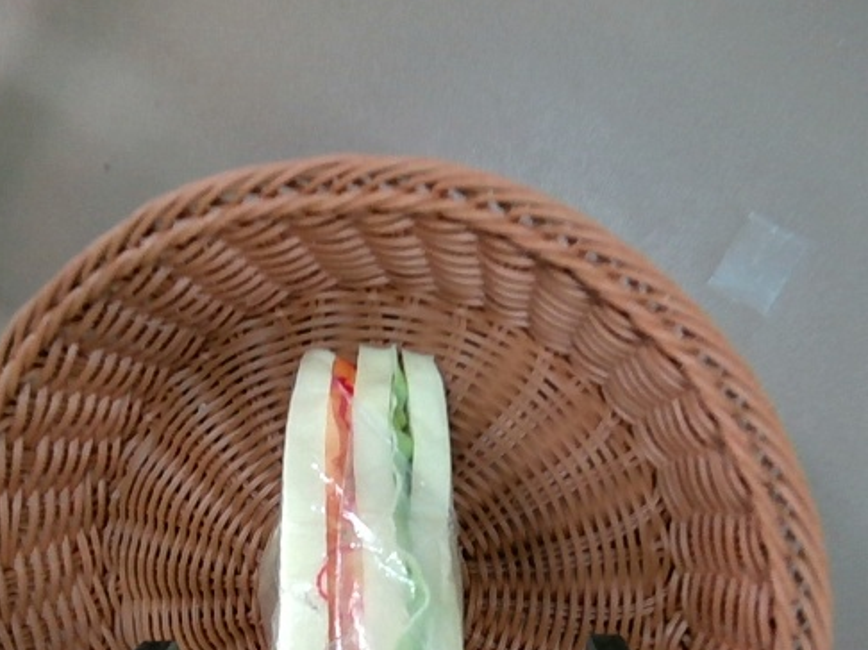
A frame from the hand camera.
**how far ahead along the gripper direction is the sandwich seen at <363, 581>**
2.2 cm

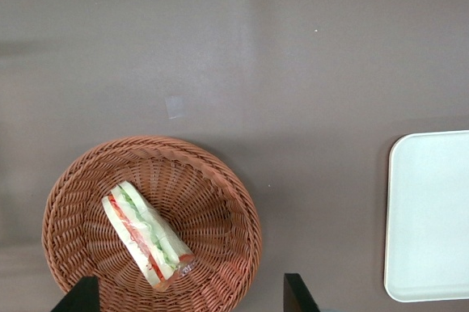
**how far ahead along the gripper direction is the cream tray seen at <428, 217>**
28.9 cm

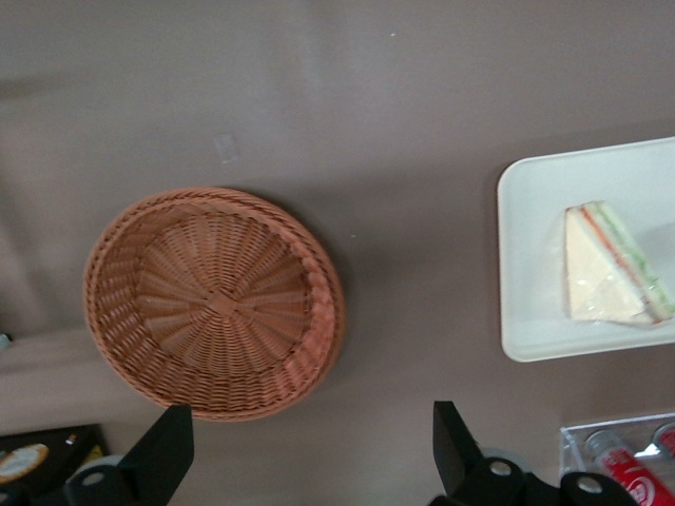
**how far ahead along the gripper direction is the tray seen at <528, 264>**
33.7 cm

